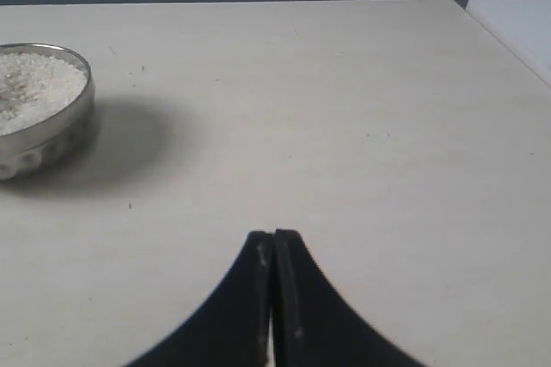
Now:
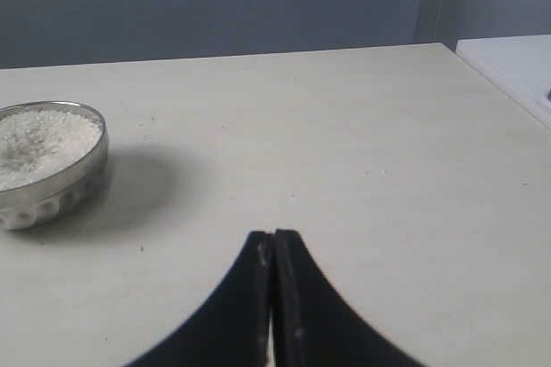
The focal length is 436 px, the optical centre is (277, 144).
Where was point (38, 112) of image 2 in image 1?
[19, 55]
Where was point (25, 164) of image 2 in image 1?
[4, 111]
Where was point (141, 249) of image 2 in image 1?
[129, 207]
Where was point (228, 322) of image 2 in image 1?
on the gripper
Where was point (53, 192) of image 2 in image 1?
[35, 144]
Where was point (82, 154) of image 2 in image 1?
[66, 103]
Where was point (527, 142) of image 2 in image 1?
[534, 109]
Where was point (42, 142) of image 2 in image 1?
[23, 88]
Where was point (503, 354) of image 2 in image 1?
[496, 328]
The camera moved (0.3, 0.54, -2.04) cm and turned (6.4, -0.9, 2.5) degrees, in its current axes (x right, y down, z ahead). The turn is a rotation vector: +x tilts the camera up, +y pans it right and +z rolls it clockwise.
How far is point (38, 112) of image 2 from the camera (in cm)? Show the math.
Same point in image 1: (19, 55)
Lens distortion: small
Corrected for the turn = (19, 55) rotated by (-6.4, 0.9, -2.5) degrees = (29, 116)
Shift in x = 29 − 38 = -9 px, too small to triangulate
Depth ≈ 41.7 cm
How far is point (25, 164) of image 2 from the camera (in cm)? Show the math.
Same point in image 1: (4, 111)
Lens distortion: small
Corrected for the turn = (4, 111) rotated by (-6.4, 0.9, -2.5) degrees = (14, 172)
Shift in x = 14 − 25 = -11 px
Pixels from centre = 14 − 277 = -263 px
Depth = (focal length × move right − pixels from centre × move ahead) ÷ shift = (436 × 0.3 − (-263) × (-2.04)) ÷ (-11) = (130.8 − 536.52) ÷ (-11) = -405.72 ÷ (-11) = 36.9 cm
